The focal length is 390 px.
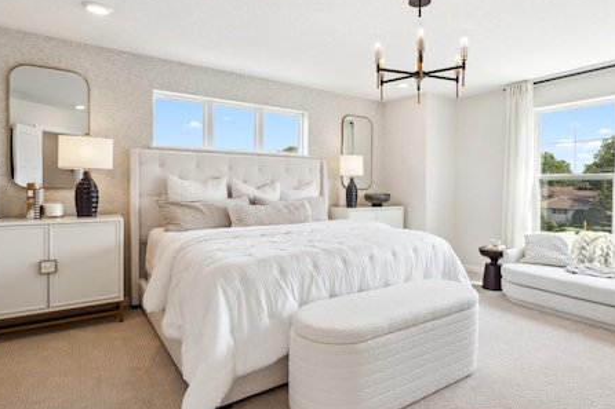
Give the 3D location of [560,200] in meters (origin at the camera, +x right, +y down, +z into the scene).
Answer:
(3.10, -0.05, 4.38)

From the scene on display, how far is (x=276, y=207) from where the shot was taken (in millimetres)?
3894

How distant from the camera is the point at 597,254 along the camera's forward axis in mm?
3483

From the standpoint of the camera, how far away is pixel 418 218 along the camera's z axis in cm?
527

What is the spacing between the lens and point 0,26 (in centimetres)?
357

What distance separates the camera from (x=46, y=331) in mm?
3496

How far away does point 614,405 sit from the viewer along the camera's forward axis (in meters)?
1.97

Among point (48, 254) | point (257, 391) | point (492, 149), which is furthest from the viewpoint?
point (492, 149)

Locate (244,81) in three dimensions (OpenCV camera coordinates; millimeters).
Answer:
(-716, -1469, 4680)

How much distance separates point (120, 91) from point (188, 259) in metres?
2.36

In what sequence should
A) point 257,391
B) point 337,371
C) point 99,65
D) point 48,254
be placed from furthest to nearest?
point 99,65, point 48,254, point 257,391, point 337,371

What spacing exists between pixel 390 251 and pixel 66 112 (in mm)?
3227

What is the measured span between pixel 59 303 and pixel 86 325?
0.32 metres

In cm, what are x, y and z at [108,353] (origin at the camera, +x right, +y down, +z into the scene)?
(-137, 104, 300)

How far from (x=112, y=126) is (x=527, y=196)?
15.3 ft

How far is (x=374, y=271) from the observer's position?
262 cm

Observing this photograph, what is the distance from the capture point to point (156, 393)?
7.87 feet

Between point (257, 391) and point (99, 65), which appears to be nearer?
point (257, 391)

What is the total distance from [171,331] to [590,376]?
258 centimetres

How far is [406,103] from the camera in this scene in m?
5.44

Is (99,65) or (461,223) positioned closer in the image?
(99,65)

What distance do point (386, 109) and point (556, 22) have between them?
3142mm

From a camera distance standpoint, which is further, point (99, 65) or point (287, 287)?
point (99, 65)
